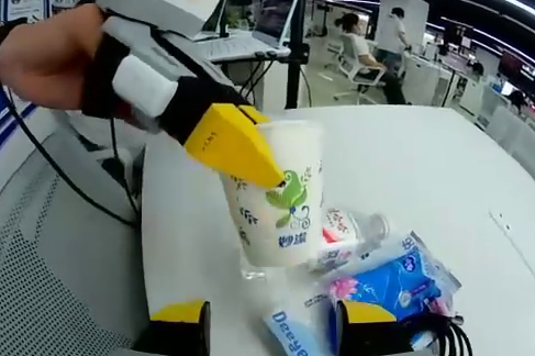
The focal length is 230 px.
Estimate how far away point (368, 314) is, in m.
0.09
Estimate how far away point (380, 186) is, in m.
0.34
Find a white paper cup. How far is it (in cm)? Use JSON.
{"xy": [276, 221], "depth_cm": 12.0}
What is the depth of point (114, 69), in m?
0.09
